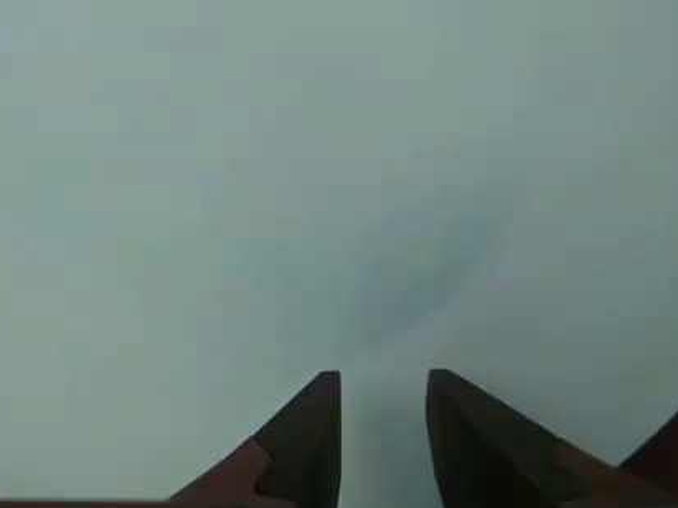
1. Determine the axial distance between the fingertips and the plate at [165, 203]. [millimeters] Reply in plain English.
The remaining forward travel before the fingers are even with the plate at [165, 203] is 26 millimetres.
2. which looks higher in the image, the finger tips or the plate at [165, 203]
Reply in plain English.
The plate at [165, 203] is higher in the image.
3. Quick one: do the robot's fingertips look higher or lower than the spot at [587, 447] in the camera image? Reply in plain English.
The robot's fingertips are higher in the camera image.
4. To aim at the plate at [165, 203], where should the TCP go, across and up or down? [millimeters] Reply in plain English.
To aim the arm at the plate at [165, 203], jog it 48 millimetres left and 33 millimetres up.
